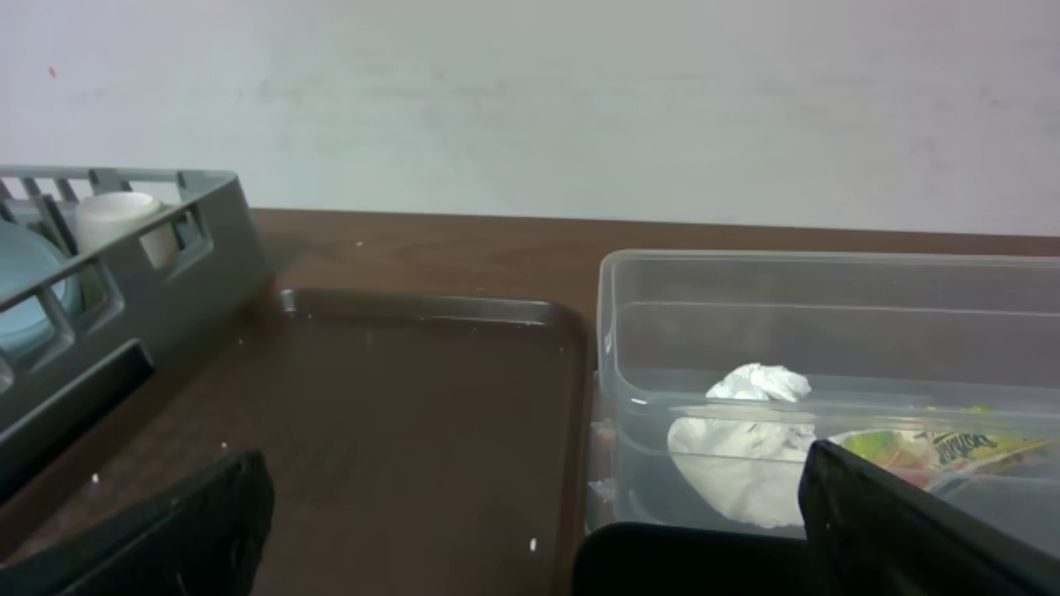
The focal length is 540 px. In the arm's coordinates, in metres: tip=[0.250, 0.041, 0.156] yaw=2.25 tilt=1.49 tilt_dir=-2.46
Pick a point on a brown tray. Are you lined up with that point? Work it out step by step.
Brown tray: pixel (406, 399)
Where the gripper would land if lowered straight down: below the image
Gap right in the image ~ -0.089 m
Gap up in the image ~ 0.213 m
Image right, in the arm's axes = (cos(yaw), sin(yaw)) = (cos(2.25), sin(2.25)) = (-0.628, 0.778)
Image up, in the arm's axes = (-sin(yaw), cos(yaw)) = (-0.778, -0.628)
Move = gap right * image right + gap up * image up = -0.089 * (-0.628, 0.778) + 0.213 * (-0.778, -0.628) = (-0.110, -0.203) m
Goal = tip + move = (0.250, 0.041) + (-0.110, -0.203) = (0.140, -0.162) m
Length of the move = sqrt((-0.110)**2 + (-0.203)**2) = 0.231 m
Lined up (within 0.02 m)? 0.231 >= 0.02, so no
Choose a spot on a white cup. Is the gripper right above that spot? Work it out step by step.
White cup: pixel (111, 214)
Where the gripper would land if lowered straight down: below the image
Gap right in the image ~ -0.307 m
Gap up in the image ~ 0.302 m
Image right, in the arm's axes = (cos(yaw), sin(yaw)) = (cos(2.25), sin(2.25)) = (-0.628, 0.778)
Image up, in the arm's axes = (-sin(yaw), cos(yaw)) = (-0.778, -0.628)
Move = gap right * image right + gap up * image up = -0.307 * (-0.628, 0.778) + 0.302 * (-0.778, -0.628) = (-0.042, -0.429) m
Goal = tip + move = (0.250, 0.041) + (-0.042, -0.429) = (0.208, -0.388) m
Length of the move = sqrt((-0.042)**2 + (-0.429)**2) = 0.431 m
Lined up (within 0.02 m)? 0.431 >= 0.02, so no
